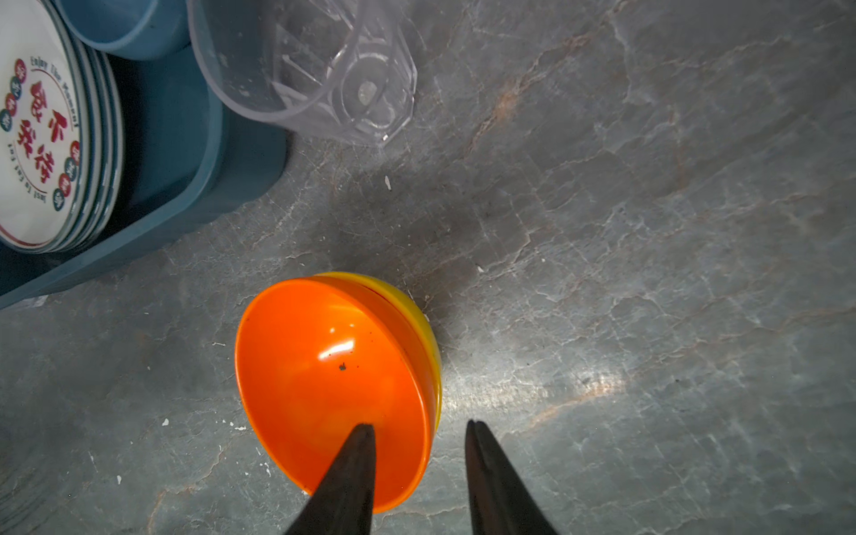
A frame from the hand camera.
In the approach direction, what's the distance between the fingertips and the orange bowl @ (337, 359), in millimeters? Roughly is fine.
81 mm
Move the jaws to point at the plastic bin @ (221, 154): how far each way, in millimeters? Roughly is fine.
98 mm to the left; 66 mm up
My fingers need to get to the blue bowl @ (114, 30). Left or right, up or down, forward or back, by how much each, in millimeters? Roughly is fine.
211 mm to the left; 131 mm up; 199 mm forward
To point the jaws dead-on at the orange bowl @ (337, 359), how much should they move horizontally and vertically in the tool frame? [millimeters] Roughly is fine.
48 mm to the left; 46 mm down
